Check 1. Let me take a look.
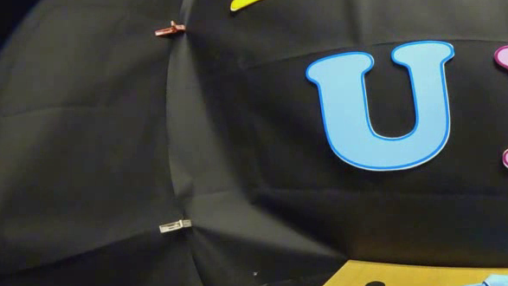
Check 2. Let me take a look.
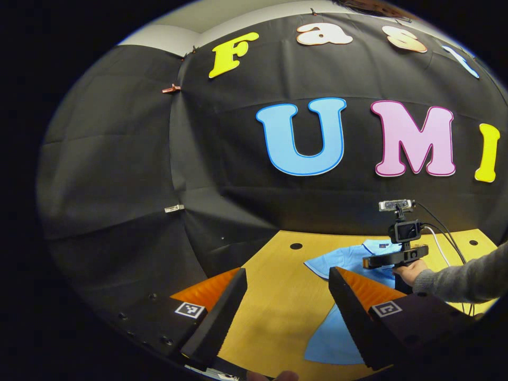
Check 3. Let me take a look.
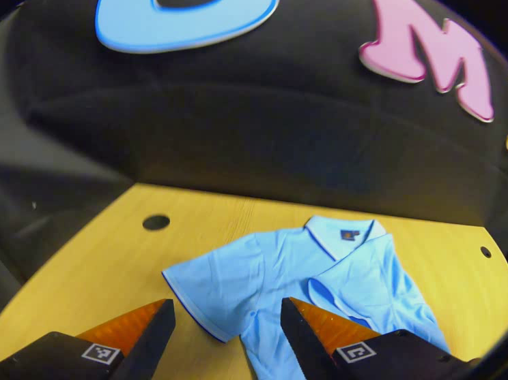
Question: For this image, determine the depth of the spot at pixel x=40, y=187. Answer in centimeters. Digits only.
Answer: 35.3

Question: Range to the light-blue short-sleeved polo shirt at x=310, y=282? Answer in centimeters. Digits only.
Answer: 27.5

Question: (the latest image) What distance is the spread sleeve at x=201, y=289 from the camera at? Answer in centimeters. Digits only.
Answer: 25.6

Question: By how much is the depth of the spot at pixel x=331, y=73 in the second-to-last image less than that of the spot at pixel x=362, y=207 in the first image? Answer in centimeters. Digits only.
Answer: 21.5

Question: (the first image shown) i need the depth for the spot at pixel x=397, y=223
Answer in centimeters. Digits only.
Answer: 59.3

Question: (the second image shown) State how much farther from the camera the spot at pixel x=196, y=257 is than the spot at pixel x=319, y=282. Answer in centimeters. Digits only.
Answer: 34.7

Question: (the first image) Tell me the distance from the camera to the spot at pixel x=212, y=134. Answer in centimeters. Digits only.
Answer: 82.7

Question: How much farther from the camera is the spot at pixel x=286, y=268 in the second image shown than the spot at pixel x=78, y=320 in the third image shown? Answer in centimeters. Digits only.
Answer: 38.3

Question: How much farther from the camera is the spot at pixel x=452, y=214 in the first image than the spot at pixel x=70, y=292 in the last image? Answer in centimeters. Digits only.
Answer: 29.6

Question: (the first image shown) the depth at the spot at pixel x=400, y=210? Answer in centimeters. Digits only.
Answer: 57.5

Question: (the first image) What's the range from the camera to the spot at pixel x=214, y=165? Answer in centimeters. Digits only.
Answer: 82.4

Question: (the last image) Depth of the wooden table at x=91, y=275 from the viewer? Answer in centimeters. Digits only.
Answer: 23.6

